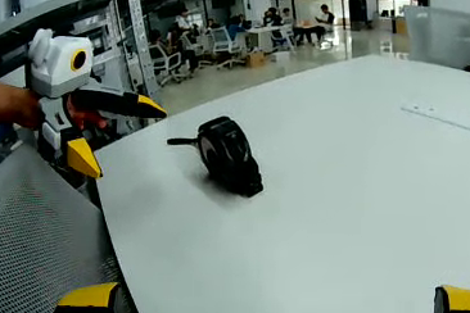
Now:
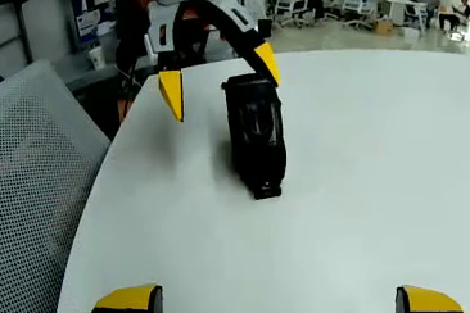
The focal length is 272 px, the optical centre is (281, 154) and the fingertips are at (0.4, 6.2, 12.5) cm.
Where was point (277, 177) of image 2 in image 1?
[257, 178]
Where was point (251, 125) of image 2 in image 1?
[231, 148]
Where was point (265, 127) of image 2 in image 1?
[243, 147]
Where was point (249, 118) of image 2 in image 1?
[230, 144]
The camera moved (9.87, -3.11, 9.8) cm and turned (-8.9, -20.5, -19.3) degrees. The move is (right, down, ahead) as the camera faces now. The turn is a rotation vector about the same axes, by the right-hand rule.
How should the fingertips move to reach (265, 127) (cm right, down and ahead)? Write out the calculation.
Match in image 1: (243, 147)
Lens distortion: small
With the camera's turn undone = (243, 147) rotated by (8.9, 20.5, 19.3) degrees = (352, 108)
Shift in x = 352 - 265 = 87 px
Pixels from centre = 352 - 281 = 71 px
Depth = (focal length · move right - pixels from centre · move ahead) / shift = (272 · 9.87 - 71 · 9.8) / 87 = (2684.64 - 695.8) / 87 = 1988.84 / 87 = 22.9 cm
Right of the camera = (x - centre x) · depth / focal length = (265 - 281) · 22.9 / 272 = -1.3 cm
Down from the camera = (y - centre y) · depth / focal length = (127 - 154) · 22.9 / 272 = -2.3 cm
Offset = (right, down, depth) - fingertips = (-1.3, -2.3, 22.9) - (0.4, 6.2, 12.5) = (-1.7, -8.5, 10.4) cm
Would closing now pinch that exact spot? no
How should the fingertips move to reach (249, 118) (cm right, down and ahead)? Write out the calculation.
Match in image 1: (230, 144)
Lens distortion: small
With the camera's turn undone = (230, 144) rotated by (8.9, 20.5, 19.3) degrees = (340, 101)
Shift in x = 340 - 249 = 91 px
Pixels from centre = 340 - 281 = 59 px
Depth = (focal length · move right - pixels from centre · move ahead) / shift = (272 · 9.87 - 59 · 9.8) / 91 = (2684.64 - 578.2) / 91 = 2106.44 / 91 = 23.1 cm
Right of the camera = (x - centre x) · depth / focal length = (249 - 281) · 23.1 / 272 = -2.7 cm
Down from the camera = (y - centre y) · depth / focal length = (118 - 154) · 23.1 / 272 = -3.1 cm
Offset = (right, down, depth) - fingertips = (-2.7, -3.1, 23.1) - (0.4, 6.2, 12.5) = (-3.1, -9.3, 10.6) cm
Would closing now pinch that exact spot? no
